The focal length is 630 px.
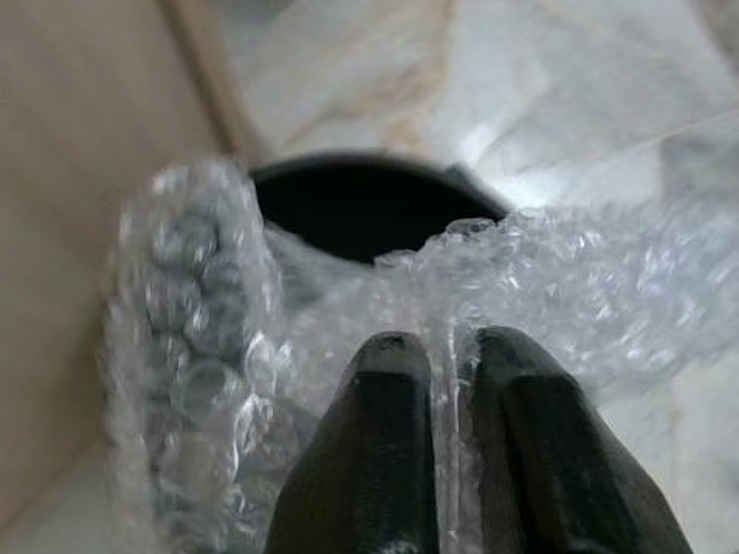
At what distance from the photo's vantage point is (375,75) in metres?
0.78

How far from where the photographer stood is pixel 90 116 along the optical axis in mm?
292

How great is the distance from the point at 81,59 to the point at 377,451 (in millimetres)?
261

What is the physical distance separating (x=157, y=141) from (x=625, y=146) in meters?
0.59

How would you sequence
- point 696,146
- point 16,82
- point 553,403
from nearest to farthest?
point 553,403, point 16,82, point 696,146

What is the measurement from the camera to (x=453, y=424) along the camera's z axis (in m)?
0.09

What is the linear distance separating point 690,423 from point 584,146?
0.34 m

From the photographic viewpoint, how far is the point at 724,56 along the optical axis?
80.2 cm

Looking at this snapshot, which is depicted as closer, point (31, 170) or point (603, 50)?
point (31, 170)

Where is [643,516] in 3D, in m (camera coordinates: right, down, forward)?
(0.027, 0.024, 0.060)

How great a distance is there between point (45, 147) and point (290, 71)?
0.54m

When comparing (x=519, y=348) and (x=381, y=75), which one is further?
(x=381, y=75)

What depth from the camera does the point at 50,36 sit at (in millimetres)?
249

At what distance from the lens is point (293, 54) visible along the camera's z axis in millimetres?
798

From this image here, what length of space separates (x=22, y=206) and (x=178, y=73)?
97mm

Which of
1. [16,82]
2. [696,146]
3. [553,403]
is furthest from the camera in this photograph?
[696,146]

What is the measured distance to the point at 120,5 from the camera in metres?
0.26

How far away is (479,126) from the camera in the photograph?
74.9cm

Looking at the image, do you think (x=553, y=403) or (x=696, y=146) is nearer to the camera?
(x=553, y=403)

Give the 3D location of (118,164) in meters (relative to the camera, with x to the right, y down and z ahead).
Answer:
(-0.128, -0.057, 0.329)

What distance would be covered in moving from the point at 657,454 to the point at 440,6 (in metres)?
0.59

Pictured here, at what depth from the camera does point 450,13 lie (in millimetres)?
808

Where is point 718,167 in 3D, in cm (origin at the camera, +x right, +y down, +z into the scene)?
(42.4, -13.3, 74.9)
